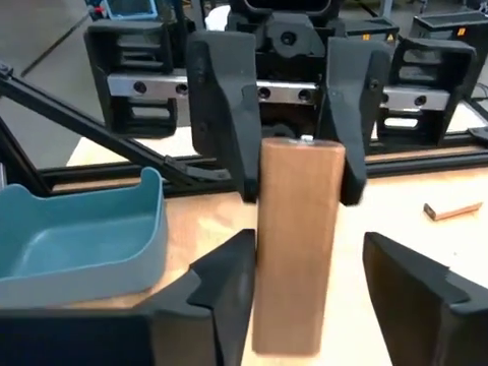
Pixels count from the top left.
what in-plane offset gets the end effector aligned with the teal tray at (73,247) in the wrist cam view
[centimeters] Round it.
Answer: 27 centimeters left; 17 centimeters down.
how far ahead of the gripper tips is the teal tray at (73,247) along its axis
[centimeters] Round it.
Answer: Approximately 27 centimeters.
